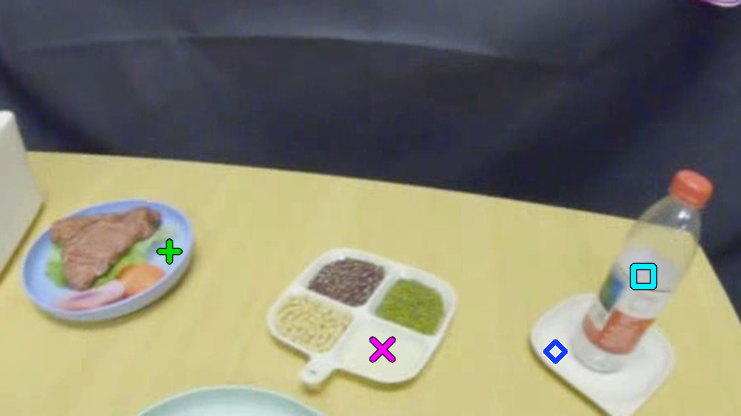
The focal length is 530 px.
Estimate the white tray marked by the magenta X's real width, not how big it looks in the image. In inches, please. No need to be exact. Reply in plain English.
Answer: Maybe 6 inches.
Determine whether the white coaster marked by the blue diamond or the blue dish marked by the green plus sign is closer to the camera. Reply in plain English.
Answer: It's the white coaster.
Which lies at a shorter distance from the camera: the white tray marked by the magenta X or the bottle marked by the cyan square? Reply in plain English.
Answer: That would be the bottle.
